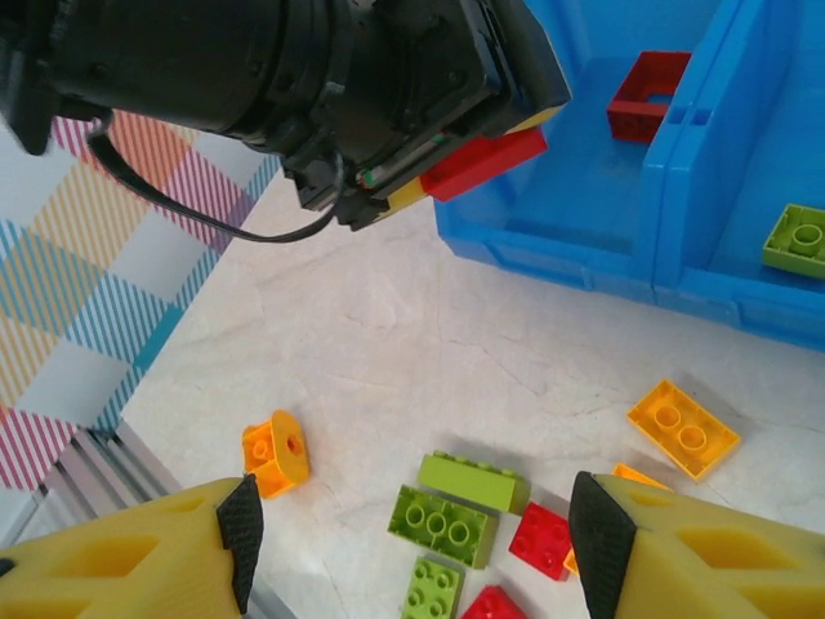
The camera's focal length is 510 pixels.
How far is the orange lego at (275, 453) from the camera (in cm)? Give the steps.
True size ≈ 5.3 cm
Edges: (260, 426), (293, 486)
Size in the image = sqrt((293 - 260)^2 + (486 - 426)^2) = 68 px
Depth = focal length * true size / size in the image = 510 * 5.3 / 68 = 39.8 cm
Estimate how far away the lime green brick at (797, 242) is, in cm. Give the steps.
True size ≈ 3.8 cm
Edges: (792, 271), (805, 207)
Size in the image = sqrt((805 - 792)^2 + (271 - 207)^2) = 65 px
Depth = focal length * true size / size in the image = 510 * 3.8 / 65 = 29.8 cm
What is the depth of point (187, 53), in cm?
12.3
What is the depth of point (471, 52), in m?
0.162
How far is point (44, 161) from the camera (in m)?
0.493
